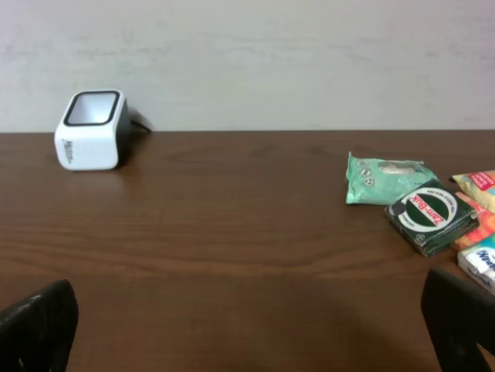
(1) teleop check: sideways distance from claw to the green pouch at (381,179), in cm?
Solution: 16.7 cm right or so.
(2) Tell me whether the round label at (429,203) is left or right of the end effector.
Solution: From what I can see, right.
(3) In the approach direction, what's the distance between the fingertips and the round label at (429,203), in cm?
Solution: 24.5 cm.
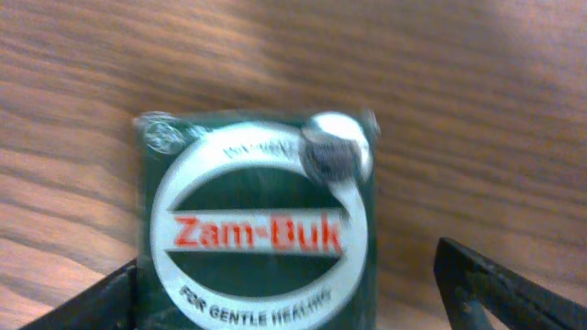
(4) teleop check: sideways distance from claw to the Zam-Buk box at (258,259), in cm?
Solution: 0.8 cm left or so.
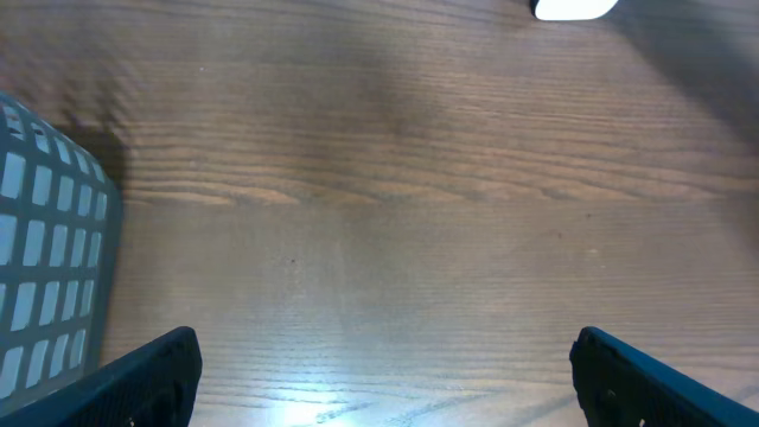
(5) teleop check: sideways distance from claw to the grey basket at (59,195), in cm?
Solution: 21.0 cm left or so.
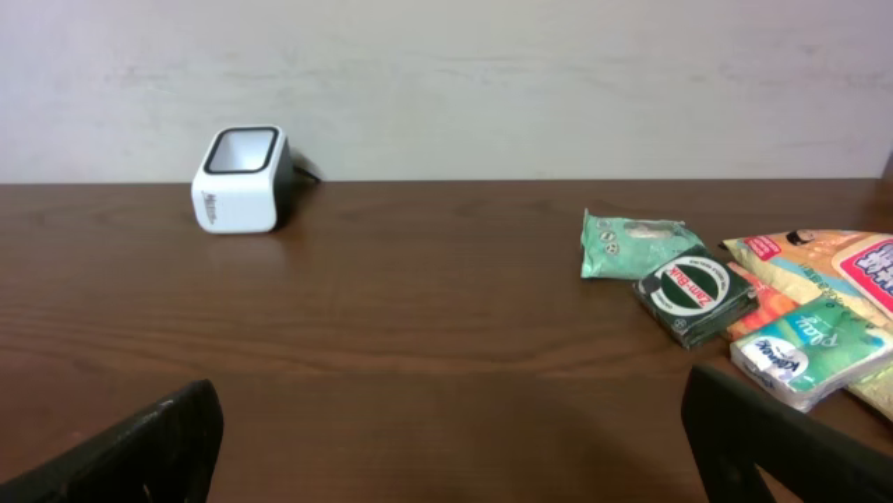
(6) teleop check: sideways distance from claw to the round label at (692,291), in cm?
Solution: 19.3 cm right or so.
